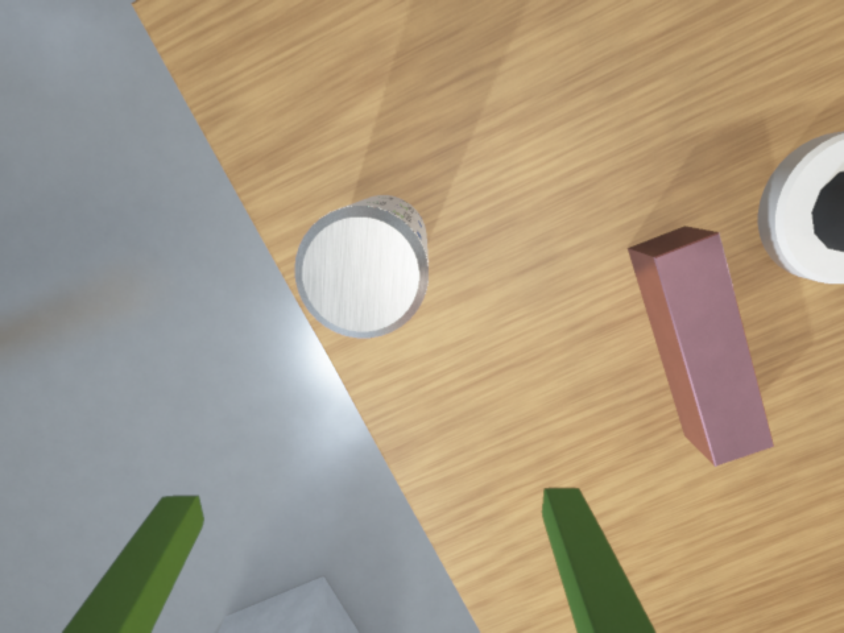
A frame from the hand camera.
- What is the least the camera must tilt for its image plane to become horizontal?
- 15°
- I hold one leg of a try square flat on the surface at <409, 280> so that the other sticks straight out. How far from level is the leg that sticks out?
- 90°
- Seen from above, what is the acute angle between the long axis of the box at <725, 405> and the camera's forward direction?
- 22°
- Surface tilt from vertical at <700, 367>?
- 90°
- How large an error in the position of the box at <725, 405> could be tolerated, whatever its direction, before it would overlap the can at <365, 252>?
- 12.8cm
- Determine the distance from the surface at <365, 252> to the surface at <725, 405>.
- 24.9cm
